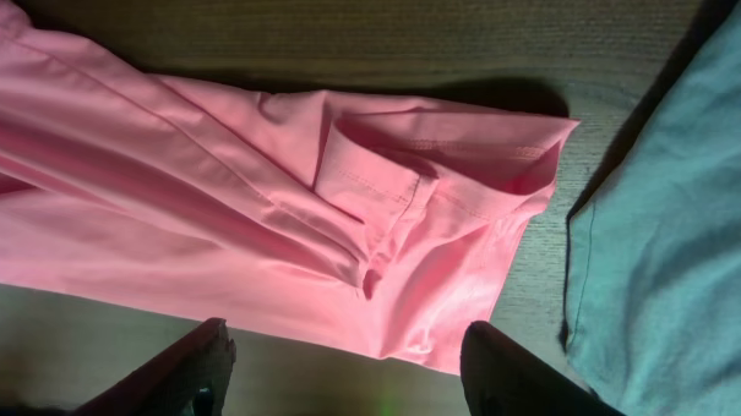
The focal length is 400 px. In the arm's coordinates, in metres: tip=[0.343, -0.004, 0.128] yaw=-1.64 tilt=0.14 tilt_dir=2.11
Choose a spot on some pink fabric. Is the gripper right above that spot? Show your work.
Pink fabric: pixel (312, 214)
Where the gripper would land: (372, 155)
Offset right in the image ≈ -0.031 m
Offset up in the image ≈ -0.035 m
Image right, in the arm's axes = (cos(yaw), sin(yaw)) = (cos(-1.64), sin(-1.64)) = (-0.069, -0.998)
Image up, in the arm's axes = (-sin(yaw), cos(yaw)) = (0.998, -0.069)
Move = offset right · image right + offset up · image up = -0.031 · (-0.069, -0.998) + (-0.035) · (0.998, -0.069) = (-0.033, 0.033) m
New position = tip + move = (0.343, -0.004) + (-0.033, 0.033) = (0.310, 0.029) m
Distance to move = √((-0.033)² + 0.033²) = 0.047 m
Lined up (within 0.02 m)? 0.047 ≥ 0.02, so no
